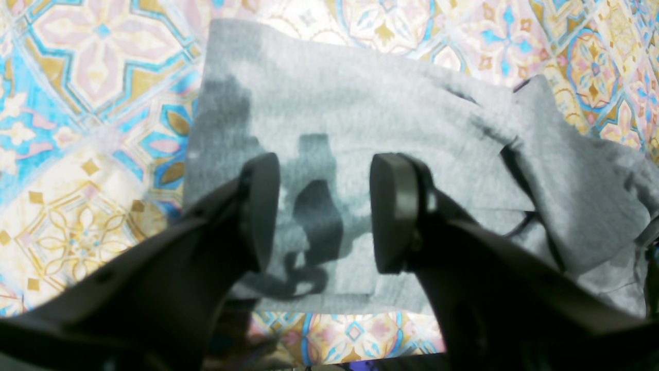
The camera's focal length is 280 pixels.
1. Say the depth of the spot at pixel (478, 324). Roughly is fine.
The depth is 7 cm.
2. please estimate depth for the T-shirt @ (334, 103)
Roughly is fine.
Depth: 21 cm.
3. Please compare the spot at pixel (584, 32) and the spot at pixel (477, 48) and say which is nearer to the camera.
The closer one is the spot at pixel (477, 48).
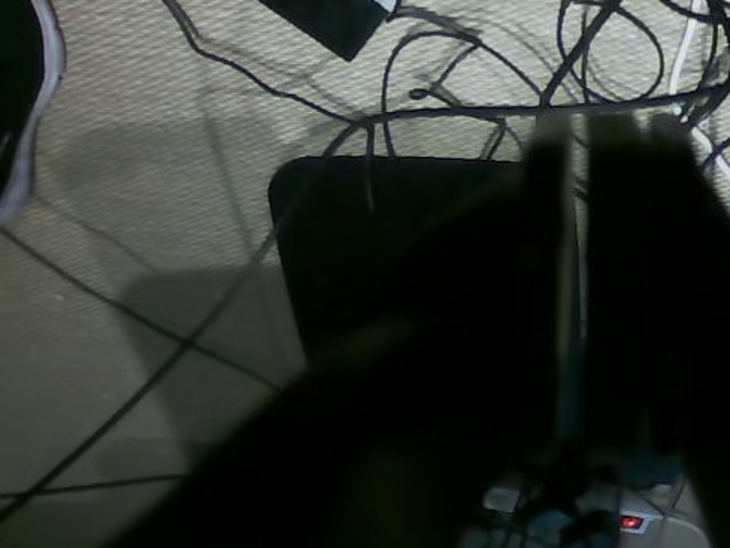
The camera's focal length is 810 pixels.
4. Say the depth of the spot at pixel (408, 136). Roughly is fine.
The depth is 78 cm.
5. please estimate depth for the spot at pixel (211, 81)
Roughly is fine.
Depth: 81 cm.
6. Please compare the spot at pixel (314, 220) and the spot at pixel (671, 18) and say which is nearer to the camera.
The closer one is the spot at pixel (671, 18).
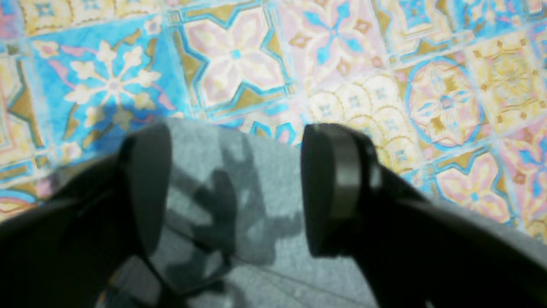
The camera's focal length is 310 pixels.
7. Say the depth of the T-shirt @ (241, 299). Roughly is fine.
The depth is 21 cm.
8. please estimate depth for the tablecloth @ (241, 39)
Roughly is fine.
Depth: 24 cm.
